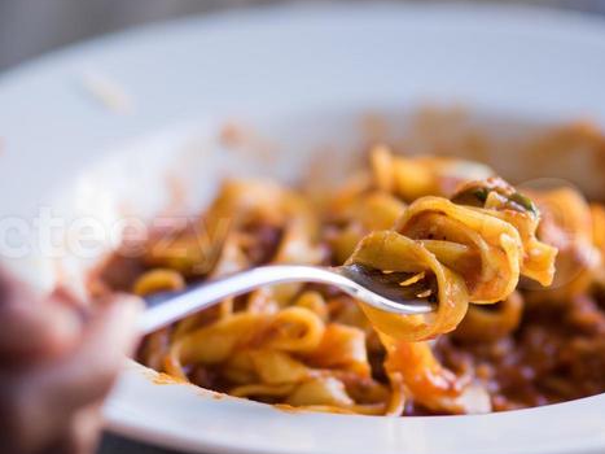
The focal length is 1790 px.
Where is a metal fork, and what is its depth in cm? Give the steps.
Pixel: (271, 275)
Edges: (149, 301), (419, 283)
Apparent size = √((419 − 149)² + (301 − 283)²) = 271 px
Real size ≈ 6.6 cm
Depth = focal length × real size ÷ apparent size = 1790 × 6.6 ÷ 271 = 43.6 cm
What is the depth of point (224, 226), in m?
0.528
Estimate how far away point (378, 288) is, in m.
0.458
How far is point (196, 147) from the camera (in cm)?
54.3
